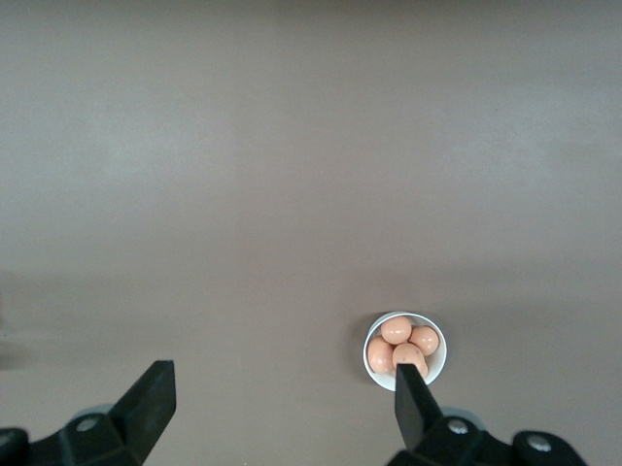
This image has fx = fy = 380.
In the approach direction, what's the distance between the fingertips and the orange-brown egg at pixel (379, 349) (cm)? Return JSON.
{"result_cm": 35.6}
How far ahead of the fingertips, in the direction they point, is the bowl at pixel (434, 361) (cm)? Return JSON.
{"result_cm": 36.3}
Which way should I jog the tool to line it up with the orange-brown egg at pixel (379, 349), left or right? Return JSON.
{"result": "right"}
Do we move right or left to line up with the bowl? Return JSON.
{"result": "right"}
